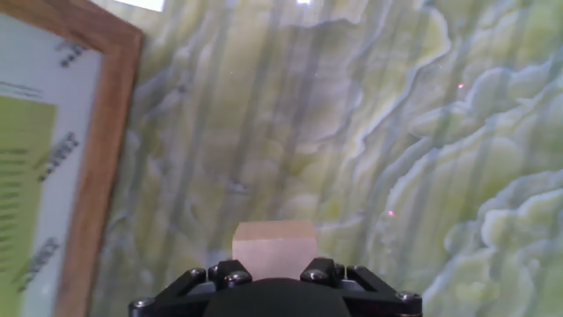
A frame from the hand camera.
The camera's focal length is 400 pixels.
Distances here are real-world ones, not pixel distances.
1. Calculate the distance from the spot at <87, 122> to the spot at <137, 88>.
approx 5.1 centimetres
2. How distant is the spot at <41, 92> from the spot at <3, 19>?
Straight line: 5.1 centimetres.
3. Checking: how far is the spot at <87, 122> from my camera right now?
About 30.2 centimetres from the camera.
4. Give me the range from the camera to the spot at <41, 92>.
The camera is 25.6 centimetres from the spot at <41, 92>.
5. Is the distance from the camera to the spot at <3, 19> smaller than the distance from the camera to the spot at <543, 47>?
Yes
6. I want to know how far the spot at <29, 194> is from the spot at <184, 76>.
14.2 centimetres or so.
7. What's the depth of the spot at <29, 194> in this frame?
Maybe 26.5 centimetres.
